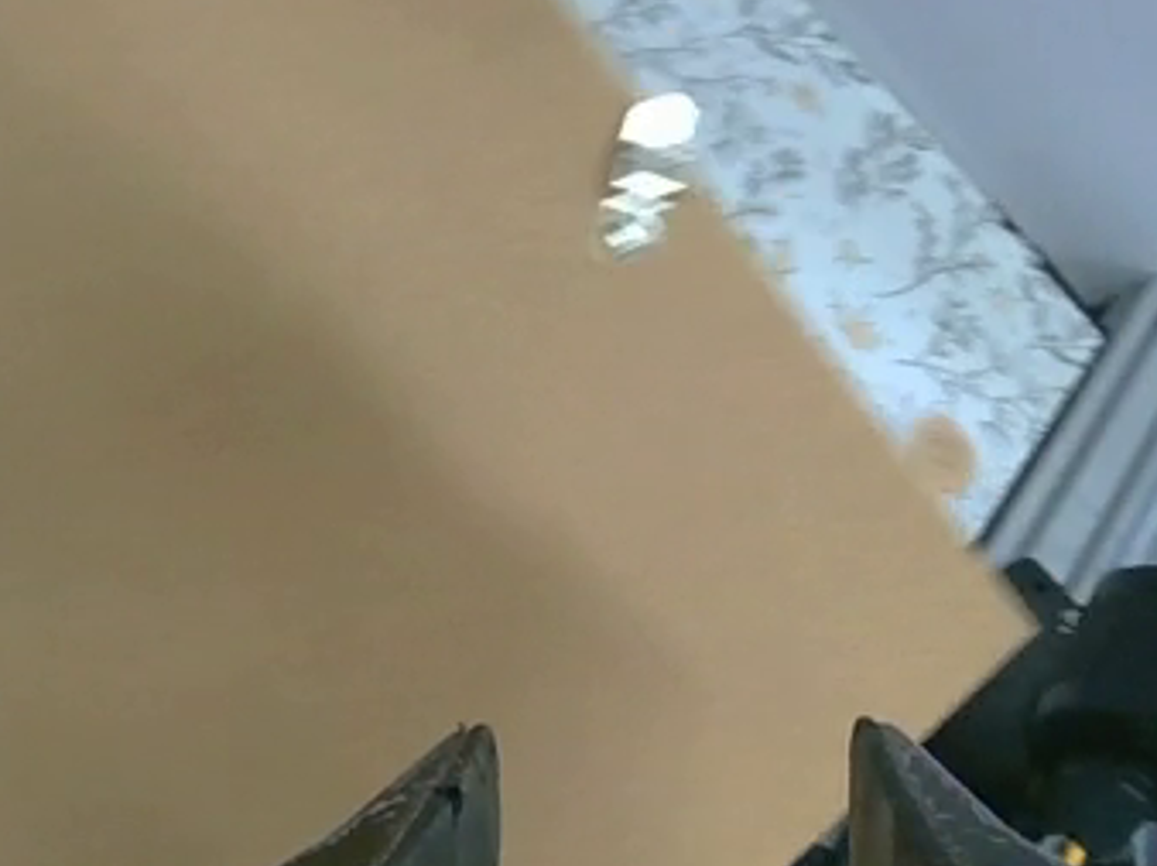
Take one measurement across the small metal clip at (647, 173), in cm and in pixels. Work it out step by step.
Actual size ≈ 1.2 cm
Endpoints: (610, 165), (690, 184)
Size in the image = sqrt((690 - 610)^2 + (184 - 165)^2) = 82 px
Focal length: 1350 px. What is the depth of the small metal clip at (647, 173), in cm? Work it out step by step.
Distance from the camera = focal length * actual size / size in the image = 1350 * 1.2 / 82 = 19.8 cm
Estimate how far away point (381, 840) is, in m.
0.11
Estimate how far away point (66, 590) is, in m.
0.17
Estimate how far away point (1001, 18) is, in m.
0.64
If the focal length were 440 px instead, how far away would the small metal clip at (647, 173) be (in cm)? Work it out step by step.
Distance from the camera = focal length * actual size / size in the image = 440 * 1.2 / 82 = 6.4 cm
